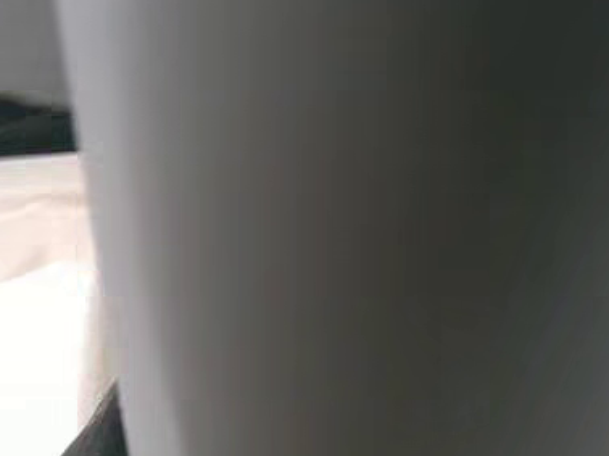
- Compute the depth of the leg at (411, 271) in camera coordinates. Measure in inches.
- 2.0 inches
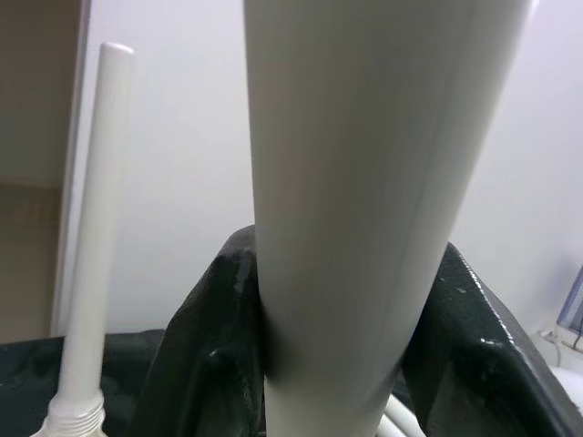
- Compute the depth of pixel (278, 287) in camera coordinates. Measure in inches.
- 2.4 inches
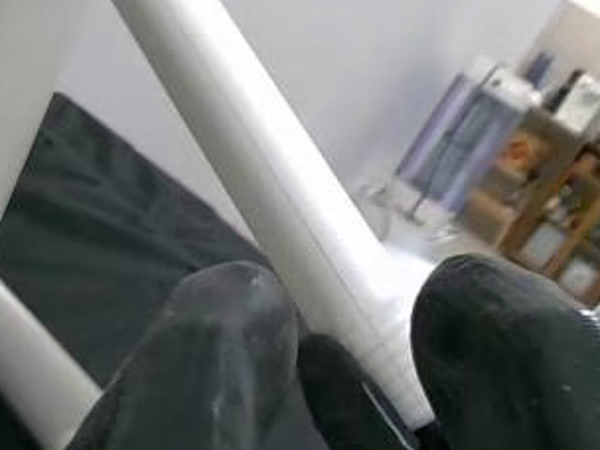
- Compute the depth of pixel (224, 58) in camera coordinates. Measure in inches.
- 11.5 inches
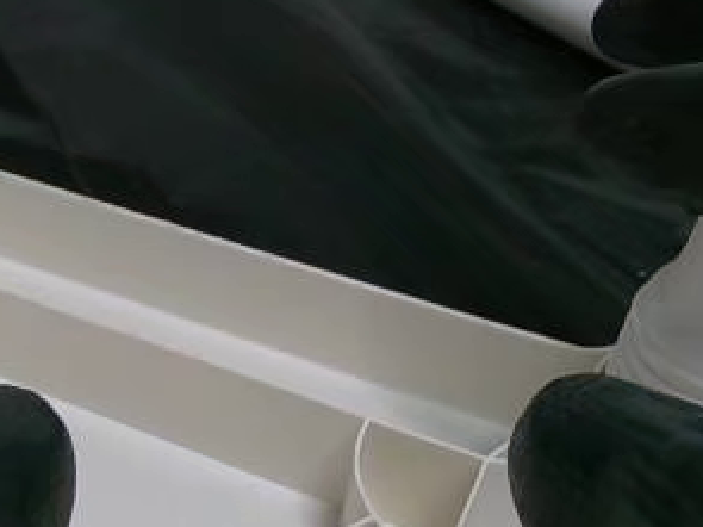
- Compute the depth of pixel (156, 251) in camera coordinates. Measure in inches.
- 11.1 inches
